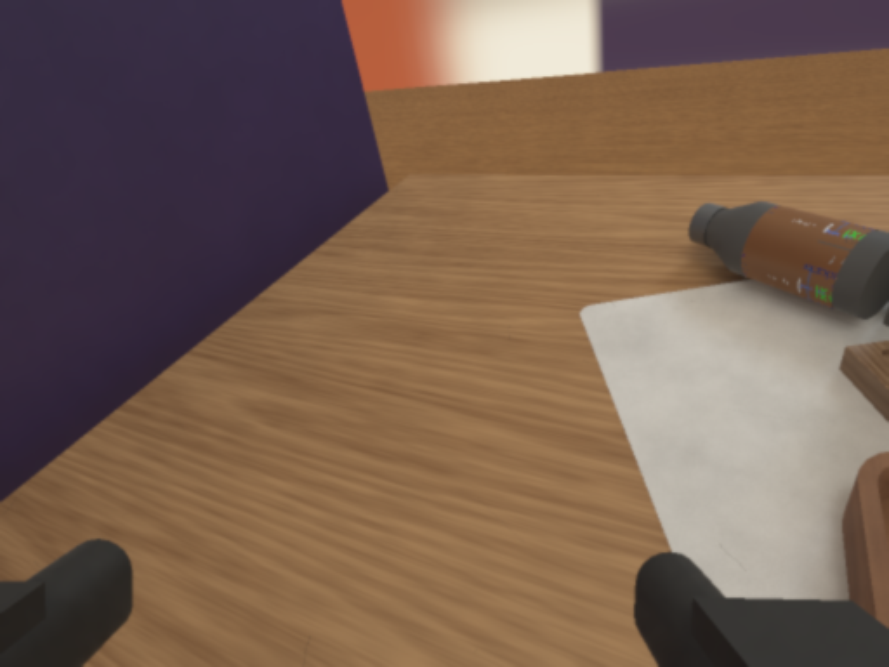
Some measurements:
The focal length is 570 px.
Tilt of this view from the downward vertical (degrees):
55
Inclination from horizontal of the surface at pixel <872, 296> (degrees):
90
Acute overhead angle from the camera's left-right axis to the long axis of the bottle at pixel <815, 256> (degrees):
58
